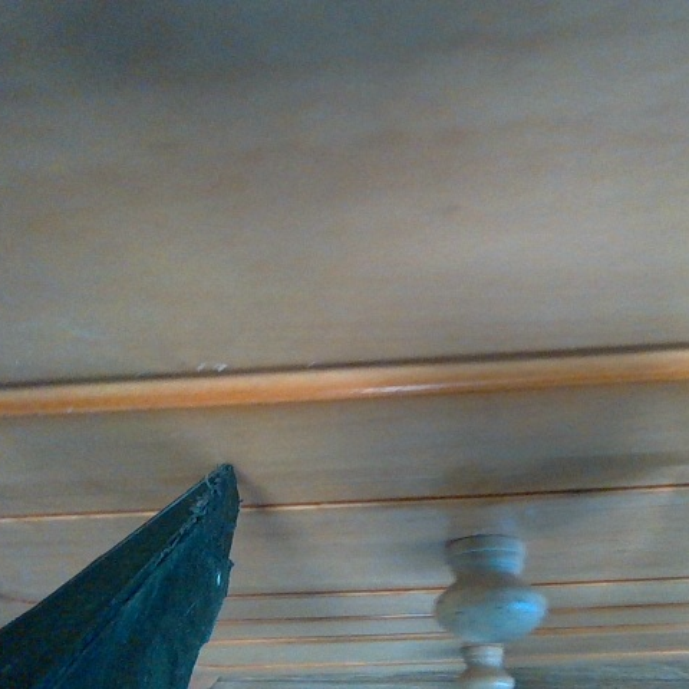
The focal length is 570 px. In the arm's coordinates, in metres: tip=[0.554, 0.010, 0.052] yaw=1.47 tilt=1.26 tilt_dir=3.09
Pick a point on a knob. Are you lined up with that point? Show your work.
Knob: at (488, 603)
Where the gripper would land, going straight down: (462, 479)
Error right in the picture ≈ 0.004 m
Error up in the picture ≈ -0.006 m
Picture right, in the arm's axes = (cos(yaw), sin(yaw)) = (cos(1.47), sin(1.47)) = (0.101, 0.995)
Picture up, in the arm's axes = (-sin(yaw), cos(yaw)) = (-0.995, 0.101)
Move = error right × picture right + error up × picture up = 0.004 × (0.101, 0.995) + (-0.006) × (-0.995, 0.101) = (0.006, 0.003) m
New position = tip + move = (0.554, 0.010) + (0.006, 0.003) = (0.560, 0.013) m
Length of the move = √(0.006² + 0.003²) = 0.007 m
Lined up (within 0.02 m)? 0.007 < 0.02, so yes
